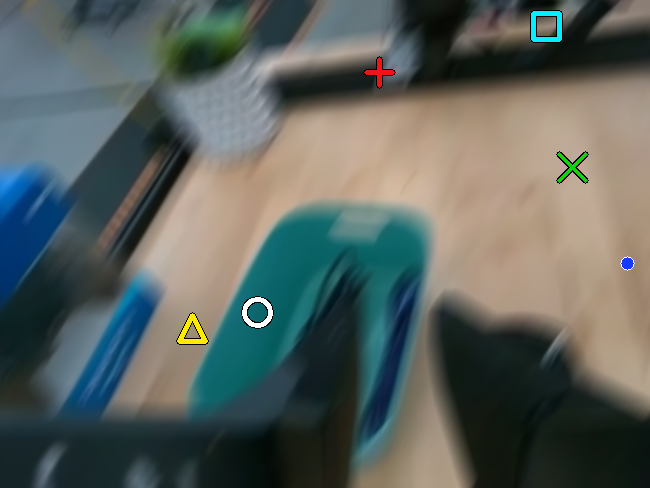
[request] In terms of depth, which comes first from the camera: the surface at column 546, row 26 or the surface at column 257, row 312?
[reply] the surface at column 257, row 312
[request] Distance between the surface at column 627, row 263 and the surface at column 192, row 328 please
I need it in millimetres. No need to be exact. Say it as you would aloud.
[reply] four hundred twenty-nine millimetres
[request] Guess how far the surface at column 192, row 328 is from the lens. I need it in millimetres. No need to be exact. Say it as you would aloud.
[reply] four hundred sixty-nine millimetres
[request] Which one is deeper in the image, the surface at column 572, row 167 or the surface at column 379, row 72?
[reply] the surface at column 379, row 72
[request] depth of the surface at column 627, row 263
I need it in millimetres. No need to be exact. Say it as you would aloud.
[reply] three hundred seventy-seven millimetres
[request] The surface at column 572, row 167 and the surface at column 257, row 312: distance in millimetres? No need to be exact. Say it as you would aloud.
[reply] three hundred seventy-one millimetres
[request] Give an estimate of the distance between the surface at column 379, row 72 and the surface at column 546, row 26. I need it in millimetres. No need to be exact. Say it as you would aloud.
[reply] two hundred sixty-eight millimetres
